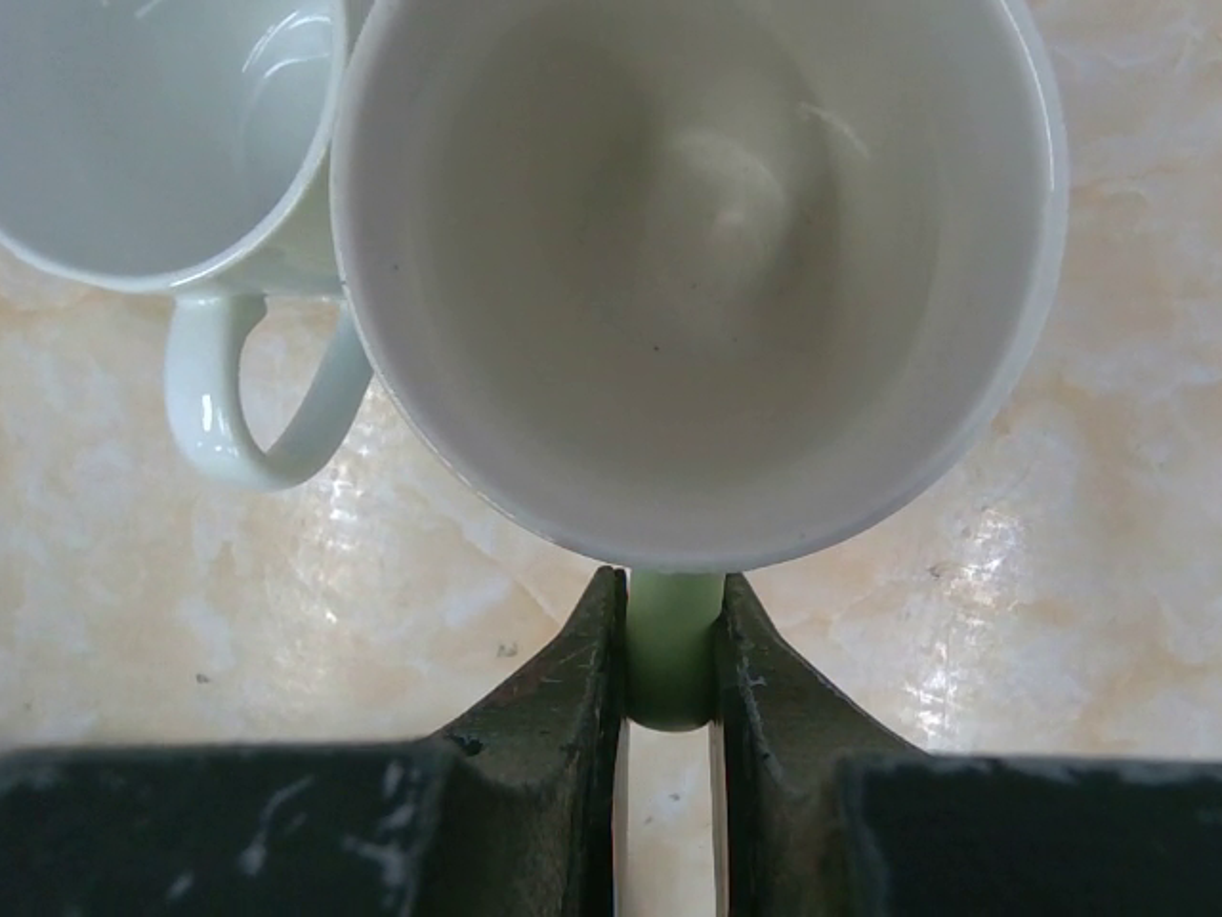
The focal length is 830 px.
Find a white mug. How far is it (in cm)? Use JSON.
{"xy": [820, 297], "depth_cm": 11.5}
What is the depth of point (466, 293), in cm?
10.0
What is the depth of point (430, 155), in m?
0.093
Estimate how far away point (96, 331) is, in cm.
24.3
